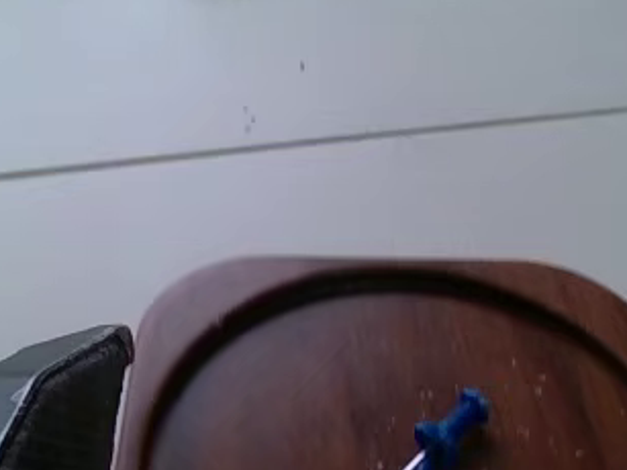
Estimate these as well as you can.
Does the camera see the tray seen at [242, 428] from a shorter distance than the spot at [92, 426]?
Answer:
nope
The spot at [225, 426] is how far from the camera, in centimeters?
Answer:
Roughly 16.7 cm.
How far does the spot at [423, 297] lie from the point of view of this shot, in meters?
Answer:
I'd say 0.199 m.
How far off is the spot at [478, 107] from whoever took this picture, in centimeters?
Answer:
The depth is 27.9 cm.
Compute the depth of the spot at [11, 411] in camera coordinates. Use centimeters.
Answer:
It's 6.8 cm away.
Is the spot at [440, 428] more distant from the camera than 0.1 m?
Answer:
yep
